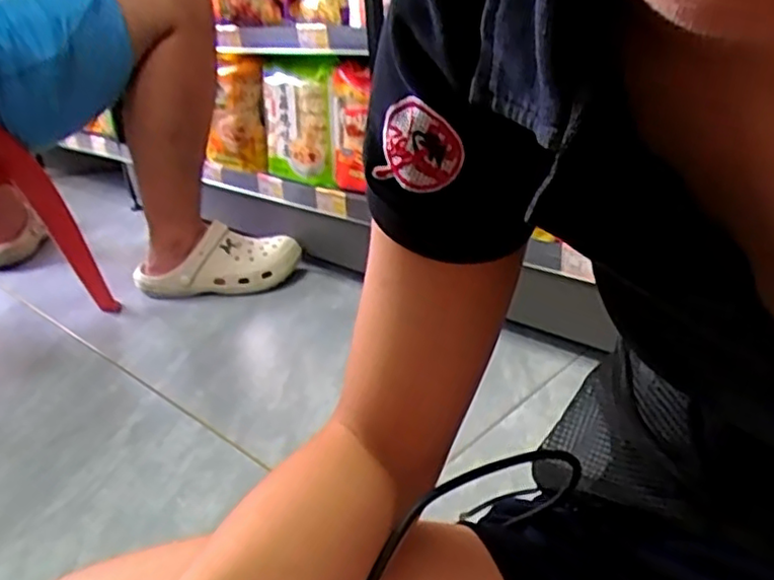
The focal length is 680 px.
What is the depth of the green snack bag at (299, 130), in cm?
134.1
